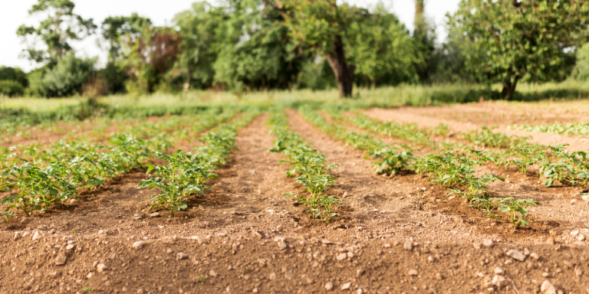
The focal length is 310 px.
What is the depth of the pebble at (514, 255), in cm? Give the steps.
Endpoints: (507, 251), (524, 259)
Real size ≈ 14.4 cm
Size in the image = sqrt((524 - 507)^2 + (259 - 251)^2) = 19 px
Distance from the camera = focal length * real size / size in the image = 310 * 14.4 / 19 = 234.9 cm
